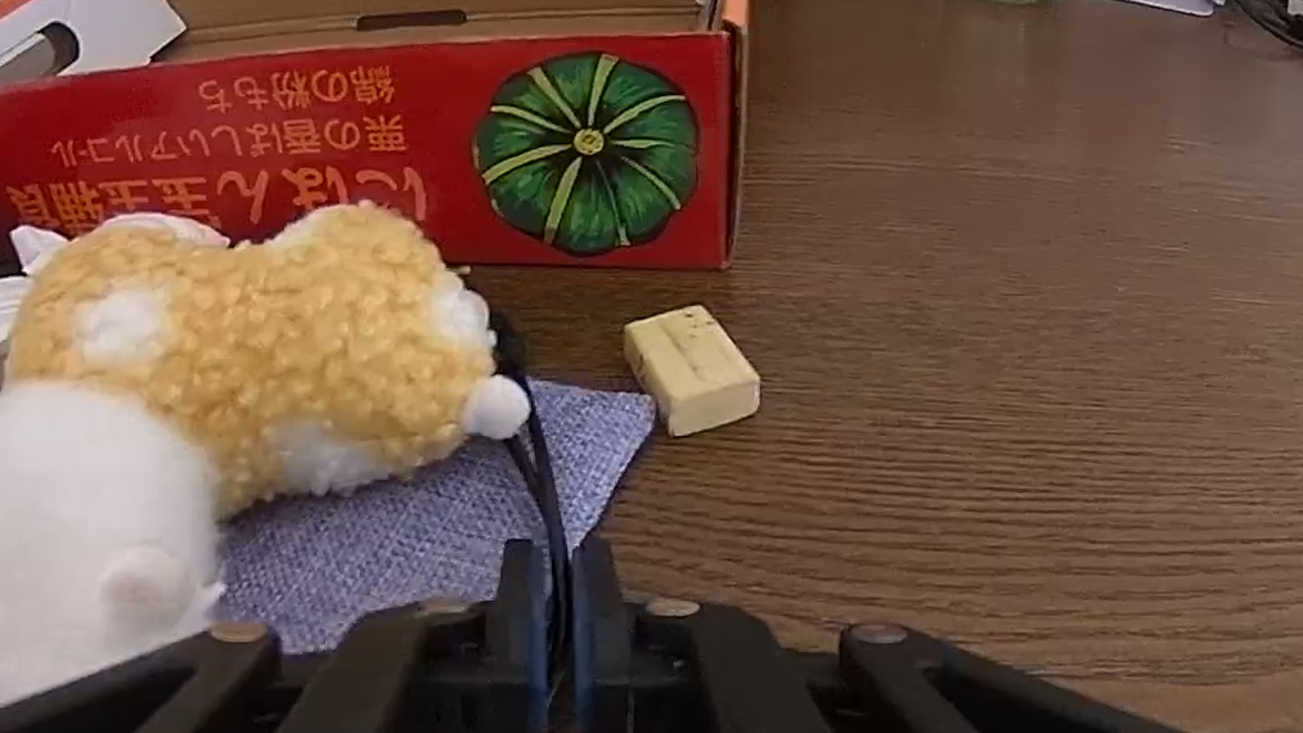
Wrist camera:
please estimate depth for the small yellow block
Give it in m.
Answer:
It's 0.213 m away.
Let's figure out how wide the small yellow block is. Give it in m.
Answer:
roughly 0.023 m
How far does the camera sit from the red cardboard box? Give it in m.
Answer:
Looks like 0.231 m.
